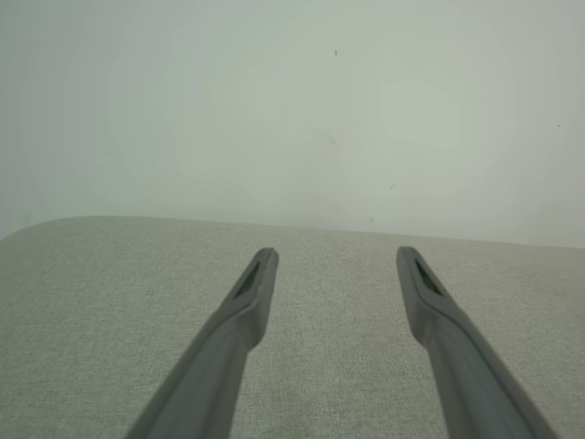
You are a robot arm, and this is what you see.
What's the camera's distance to the worktop @ x=62, y=304?
A. 39.8 in
B. 9.9 in
C. 79.8 in
D. 19.9 in
Answer: B. 9.9 in
Of the surface at x=498, y=191 and the surface at x=59, y=279, which lies nearer to the camera?
A. the surface at x=498, y=191
B. the surface at x=59, y=279
Answer: B. the surface at x=59, y=279
Which object, the surface at x=66, y=196 or the surface at x=367, y=349, has more distance to the camera?
A. the surface at x=367, y=349
B. the surface at x=66, y=196
Answer: B. the surface at x=66, y=196
How far apart, point to point, are the worktop @ x=62, y=304 and the surface at x=59, y=279?
A. 3.1 in
B. 1.5 in
Answer: B. 1.5 in
Where along the depth axis is the surface at x=289, y=169, counting from the camera?
A. 35.0 in
B. 22.5 in
Answer: B. 22.5 in
